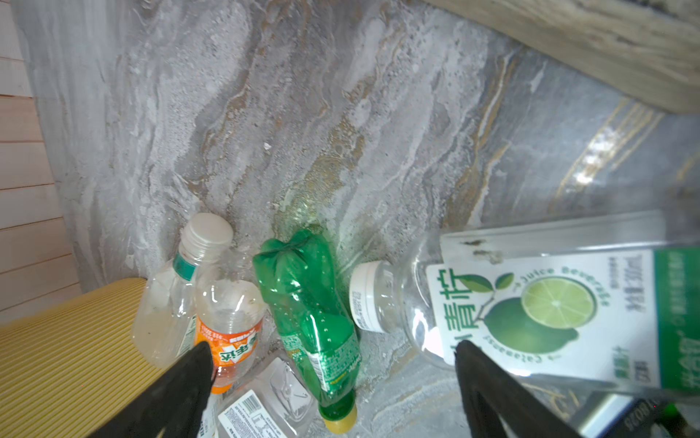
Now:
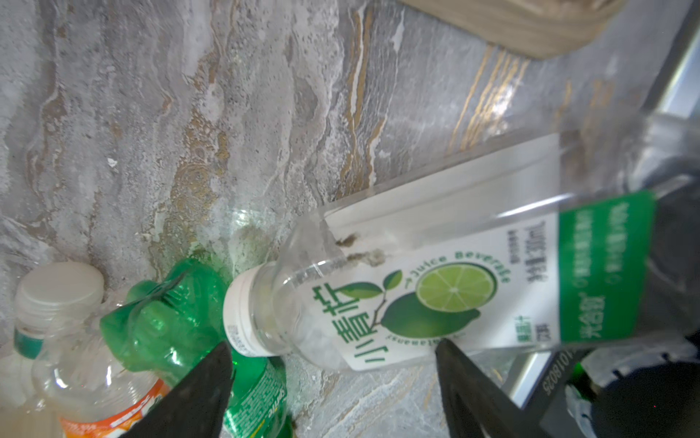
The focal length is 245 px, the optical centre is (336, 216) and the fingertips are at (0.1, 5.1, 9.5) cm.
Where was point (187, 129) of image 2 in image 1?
[333, 129]
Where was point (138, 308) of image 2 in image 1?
[281, 255]
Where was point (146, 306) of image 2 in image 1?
[288, 254]
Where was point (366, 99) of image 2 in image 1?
[495, 127]
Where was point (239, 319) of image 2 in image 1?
[364, 288]
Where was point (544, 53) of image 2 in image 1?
[681, 109]
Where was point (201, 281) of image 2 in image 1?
[319, 248]
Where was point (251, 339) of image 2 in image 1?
[369, 305]
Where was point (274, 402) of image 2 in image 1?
[354, 361]
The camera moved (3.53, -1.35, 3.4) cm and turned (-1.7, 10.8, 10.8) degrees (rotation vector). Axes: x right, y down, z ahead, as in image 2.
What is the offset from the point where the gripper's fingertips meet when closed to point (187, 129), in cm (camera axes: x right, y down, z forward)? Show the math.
Same point in image 1: (333, 129)
Lens distortion: small
With the camera's turn undone = (333, 129) rotated by (1.7, -10.8, -10.8) degrees = (268, 125)
Parallax in x = 268 - 187 = 81 px
Pixels from centre = 268 - 336 = -68 px
Depth = (focal length · move right - pixels from centre · move ahead) / parallax = (245 · 3.53 - (-68) · 3.4) / 81 = (864.85 - (-231.2)) / 81 = 1096.05 / 81 = 13.5 cm
Right of the camera ≈ -8.2 cm
Down from the camera ≈ -4.5 cm
From the fingertips = (right, down, depth) - fingertips = (-8.2, -4.5, 13.5) - (0.1, 5.1, 9.5) = (-8.3, -9.6, 4.0) cm
Between the fingers? no
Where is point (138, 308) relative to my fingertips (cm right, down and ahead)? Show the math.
Same point in image 1: (281, 255)
Lens distortion: small
With the camera's turn undone = (281, 255) rotated by (1.7, -10.8, -10.8) degrees = (239, 264)
Parallax in x = 239 - 138 = 101 px
Pixels from centre = 239 - 336 = -97 px
Depth = (focal length · move right - pixels from centre · move ahead) / parallax = (245 · 3.53 - (-97) · 3.4) / 101 = (864.85 - (-329.8)) / 101 = 1194.65 / 101 = 11.8 cm
Right of the camera ≈ -9.5 cm
Down from the camera ≈ 4.2 cm
From the fingertips = (right, down, depth) - fingertips = (-9.5, 4.2, 11.8) - (0.1, 5.1, 9.5) = (-9.6, -0.9, 2.3) cm
Between the fingers? no
